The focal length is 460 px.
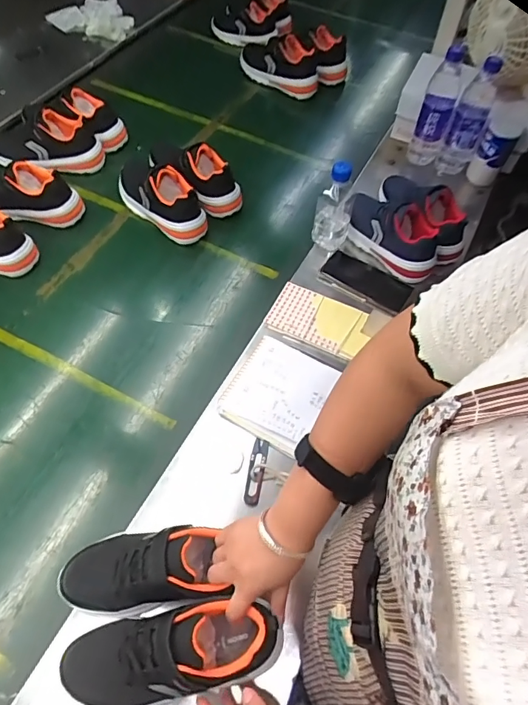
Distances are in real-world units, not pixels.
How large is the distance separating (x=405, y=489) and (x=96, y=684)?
435 mm

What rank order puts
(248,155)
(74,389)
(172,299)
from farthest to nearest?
(248,155) > (172,299) > (74,389)

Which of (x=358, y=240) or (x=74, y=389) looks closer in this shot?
(x=74, y=389)

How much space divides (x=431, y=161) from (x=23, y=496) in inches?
43.66

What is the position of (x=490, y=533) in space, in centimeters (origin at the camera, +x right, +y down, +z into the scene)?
(10.6, 8.5, 21.5)

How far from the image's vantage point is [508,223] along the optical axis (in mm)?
2308

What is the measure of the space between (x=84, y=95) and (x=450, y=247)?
0.888 meters

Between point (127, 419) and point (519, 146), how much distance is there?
3.352 ft

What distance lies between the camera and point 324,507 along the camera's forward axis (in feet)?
1.453

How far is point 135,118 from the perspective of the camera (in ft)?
4.176

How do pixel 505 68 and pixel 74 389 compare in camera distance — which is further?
pixel 505 68

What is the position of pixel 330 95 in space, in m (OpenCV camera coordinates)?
(0.234, -0.903, 1.613)

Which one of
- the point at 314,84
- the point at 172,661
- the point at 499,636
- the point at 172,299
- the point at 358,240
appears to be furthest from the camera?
the point at 314,84

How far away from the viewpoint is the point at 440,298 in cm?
34.4

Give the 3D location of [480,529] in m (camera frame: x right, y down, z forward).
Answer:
(0.103, 0.084, 0.218)

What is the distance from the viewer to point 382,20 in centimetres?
186.3

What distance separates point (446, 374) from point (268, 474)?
1.169 ft

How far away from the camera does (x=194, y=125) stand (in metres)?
1.223

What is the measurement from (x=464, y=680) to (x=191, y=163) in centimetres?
92.3

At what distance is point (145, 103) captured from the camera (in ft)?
4.044

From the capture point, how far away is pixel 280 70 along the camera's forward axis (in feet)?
4.500

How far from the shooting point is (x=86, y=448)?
706mm
